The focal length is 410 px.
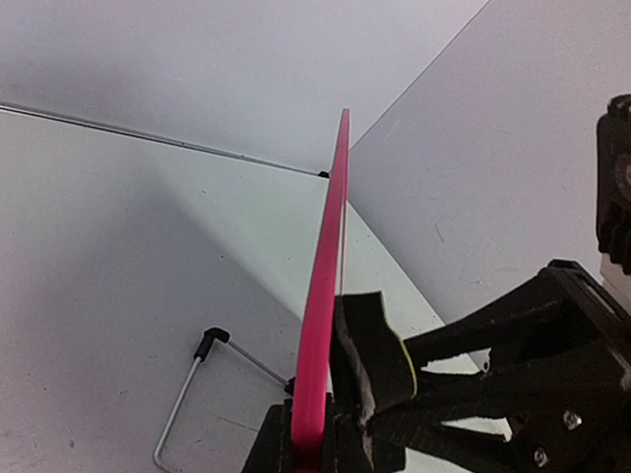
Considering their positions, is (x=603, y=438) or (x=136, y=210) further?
(x=136, y=210)

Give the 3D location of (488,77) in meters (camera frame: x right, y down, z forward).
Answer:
(0.393, -0.353, 0.825)

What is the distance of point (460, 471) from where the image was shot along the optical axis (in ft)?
1.617

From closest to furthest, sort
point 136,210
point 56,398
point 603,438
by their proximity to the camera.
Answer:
1. point 603,438
2. point 56,398
3. point 136,210

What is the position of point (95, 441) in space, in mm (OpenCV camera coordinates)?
(-152, 146, 236)

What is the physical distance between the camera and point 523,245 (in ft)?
2.587

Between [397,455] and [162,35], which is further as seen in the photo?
[162,35]

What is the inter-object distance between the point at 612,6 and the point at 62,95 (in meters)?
1.063

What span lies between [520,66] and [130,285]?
2.844ft

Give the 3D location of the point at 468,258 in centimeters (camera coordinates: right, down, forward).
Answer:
(33.4, 5.2, 85.6)

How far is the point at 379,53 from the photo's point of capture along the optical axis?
0.771m

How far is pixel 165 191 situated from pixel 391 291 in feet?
1.527

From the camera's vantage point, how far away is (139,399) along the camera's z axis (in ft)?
0.939

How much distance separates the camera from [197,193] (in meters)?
0.553

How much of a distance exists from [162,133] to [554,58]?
812 mm

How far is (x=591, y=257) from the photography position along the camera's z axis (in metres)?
0.702

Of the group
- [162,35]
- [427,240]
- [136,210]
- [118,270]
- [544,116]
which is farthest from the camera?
[427,240]

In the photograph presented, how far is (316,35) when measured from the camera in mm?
639

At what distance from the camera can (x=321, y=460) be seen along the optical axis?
73 millimetres

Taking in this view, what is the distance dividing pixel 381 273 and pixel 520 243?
30.4 cm

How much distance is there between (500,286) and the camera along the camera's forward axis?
81.4 cm

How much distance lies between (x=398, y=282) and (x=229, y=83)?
0.507m

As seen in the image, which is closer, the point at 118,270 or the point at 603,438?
the point at 603,438
